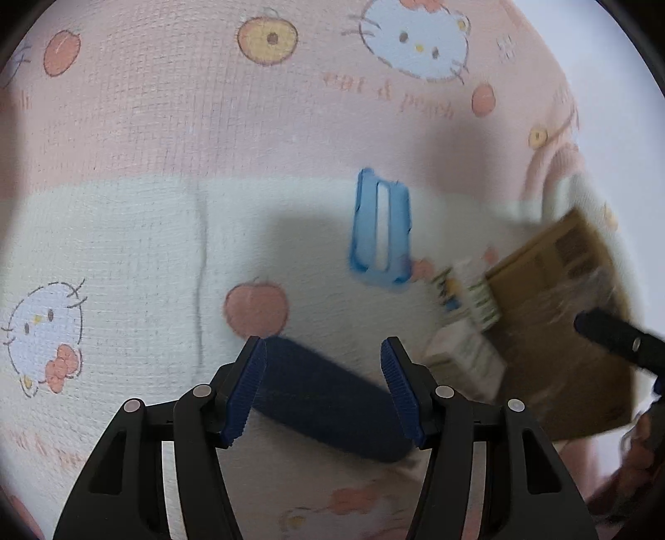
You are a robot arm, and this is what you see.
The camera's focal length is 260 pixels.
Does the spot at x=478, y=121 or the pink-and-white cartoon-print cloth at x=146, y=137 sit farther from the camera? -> spot at x=478, y=121
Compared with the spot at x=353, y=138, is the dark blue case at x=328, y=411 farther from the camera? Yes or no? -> no
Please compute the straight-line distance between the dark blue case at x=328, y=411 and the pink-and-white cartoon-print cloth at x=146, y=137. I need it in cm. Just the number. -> 34.1
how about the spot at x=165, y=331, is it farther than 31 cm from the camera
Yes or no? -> no
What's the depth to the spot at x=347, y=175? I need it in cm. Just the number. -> 32.6
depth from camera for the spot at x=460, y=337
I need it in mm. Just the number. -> 222
